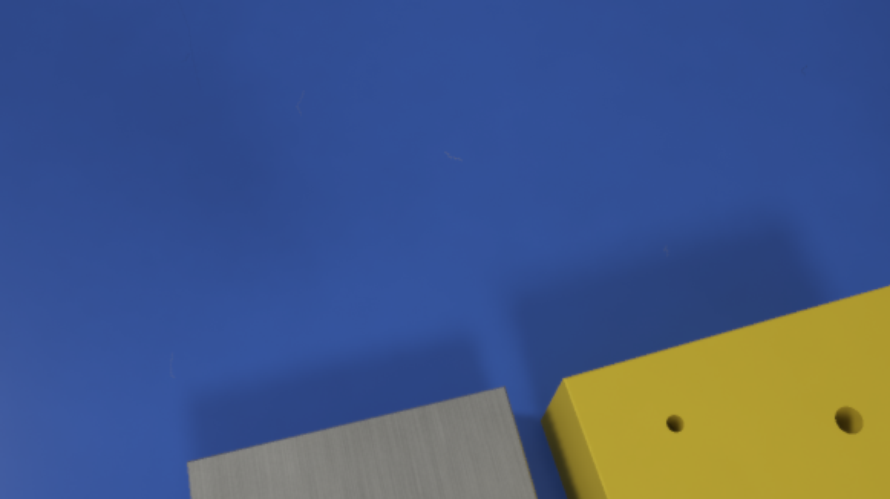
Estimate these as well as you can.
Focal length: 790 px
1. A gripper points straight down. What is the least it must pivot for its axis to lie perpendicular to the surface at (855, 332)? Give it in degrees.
0
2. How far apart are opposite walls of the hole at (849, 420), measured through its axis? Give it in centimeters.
0.7
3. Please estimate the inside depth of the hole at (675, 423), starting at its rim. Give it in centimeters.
0.9
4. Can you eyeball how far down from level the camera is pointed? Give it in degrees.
64
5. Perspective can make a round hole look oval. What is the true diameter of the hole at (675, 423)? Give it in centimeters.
0.5
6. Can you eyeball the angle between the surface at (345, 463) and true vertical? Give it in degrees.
90
